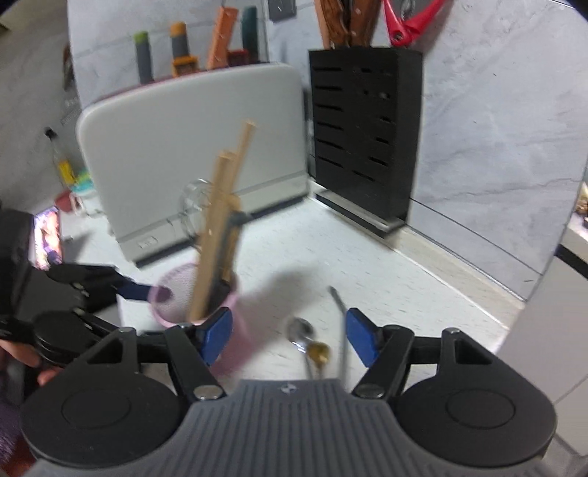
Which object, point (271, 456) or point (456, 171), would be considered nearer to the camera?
point (271, 456)

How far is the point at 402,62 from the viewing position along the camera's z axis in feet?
0.75

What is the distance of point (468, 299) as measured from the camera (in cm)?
31.0

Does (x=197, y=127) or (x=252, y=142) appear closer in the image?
(x=197, y=127)

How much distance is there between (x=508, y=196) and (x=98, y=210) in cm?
84.5

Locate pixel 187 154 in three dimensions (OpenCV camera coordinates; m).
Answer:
(-0.153, -0.139, 0.376)

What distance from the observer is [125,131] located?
302 millimetres

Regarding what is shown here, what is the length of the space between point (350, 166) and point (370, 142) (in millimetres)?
58

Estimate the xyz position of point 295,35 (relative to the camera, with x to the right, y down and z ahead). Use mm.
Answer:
(11, -389, 393)

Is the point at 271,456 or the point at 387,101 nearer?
the point at 271,456

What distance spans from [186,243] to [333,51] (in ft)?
1.25

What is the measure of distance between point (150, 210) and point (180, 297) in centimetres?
19.1

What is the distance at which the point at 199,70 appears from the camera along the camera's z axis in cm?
35.1

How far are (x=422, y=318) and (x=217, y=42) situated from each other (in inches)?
18.77

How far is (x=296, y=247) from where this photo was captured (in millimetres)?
436

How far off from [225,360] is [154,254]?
9.61 inches

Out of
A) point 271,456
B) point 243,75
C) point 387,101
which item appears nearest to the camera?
point 271,456

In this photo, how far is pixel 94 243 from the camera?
1.648 feet

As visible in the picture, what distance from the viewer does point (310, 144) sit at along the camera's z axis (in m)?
0.51

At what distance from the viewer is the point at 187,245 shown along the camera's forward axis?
0.46 metres

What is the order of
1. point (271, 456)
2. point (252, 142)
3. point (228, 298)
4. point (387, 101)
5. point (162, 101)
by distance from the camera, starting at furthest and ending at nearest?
point (252, 142)
point (162, 101)
point (387, 101)
point (228, 298)
point (271, 456)

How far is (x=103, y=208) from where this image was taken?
33.7 centimetres

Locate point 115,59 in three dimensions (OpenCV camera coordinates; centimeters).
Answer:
(-31.1, -33.7, 32.8)
